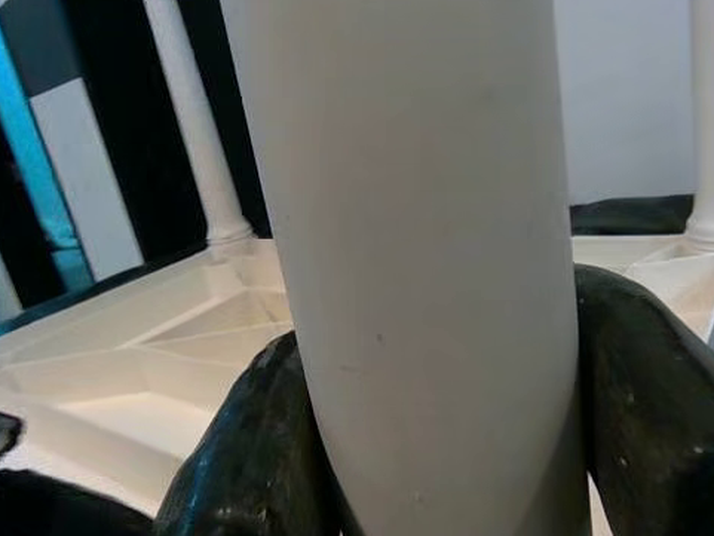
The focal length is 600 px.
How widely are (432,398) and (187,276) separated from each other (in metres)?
0.574

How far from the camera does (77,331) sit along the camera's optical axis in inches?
19.96

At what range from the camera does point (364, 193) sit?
0.060 m

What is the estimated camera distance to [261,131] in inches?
2.59

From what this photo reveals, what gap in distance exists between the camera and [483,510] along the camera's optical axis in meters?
0.067

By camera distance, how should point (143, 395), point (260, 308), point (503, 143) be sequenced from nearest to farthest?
point (503, 143)
point (143, 395)
point (260, 308)

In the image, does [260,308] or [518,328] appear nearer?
[518,328]

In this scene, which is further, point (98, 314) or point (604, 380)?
point (98, 314)

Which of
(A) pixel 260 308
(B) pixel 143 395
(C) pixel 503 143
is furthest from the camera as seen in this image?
(A) pixel 260 308

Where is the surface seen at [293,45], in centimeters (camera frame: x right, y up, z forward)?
(-0.6, 2.2, 6.0)

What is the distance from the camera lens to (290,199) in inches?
2.55

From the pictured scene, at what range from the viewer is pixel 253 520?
0.188 ft

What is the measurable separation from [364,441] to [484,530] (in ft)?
0.057

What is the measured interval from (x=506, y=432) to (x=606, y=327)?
0.017 m

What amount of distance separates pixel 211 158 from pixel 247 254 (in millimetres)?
115

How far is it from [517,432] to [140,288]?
1.794 ft

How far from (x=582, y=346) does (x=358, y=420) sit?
0.093 feet

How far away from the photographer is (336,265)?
0.207 ft

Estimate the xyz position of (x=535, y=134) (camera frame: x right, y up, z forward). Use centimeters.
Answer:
(1.9, 1.4, 6.2)

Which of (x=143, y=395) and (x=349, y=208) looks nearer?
(x=349, y=208)

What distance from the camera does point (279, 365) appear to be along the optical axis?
0.247ft

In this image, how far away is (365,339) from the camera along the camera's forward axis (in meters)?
0.064

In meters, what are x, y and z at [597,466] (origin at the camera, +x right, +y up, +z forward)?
(0.029, -0.024, 0.072)
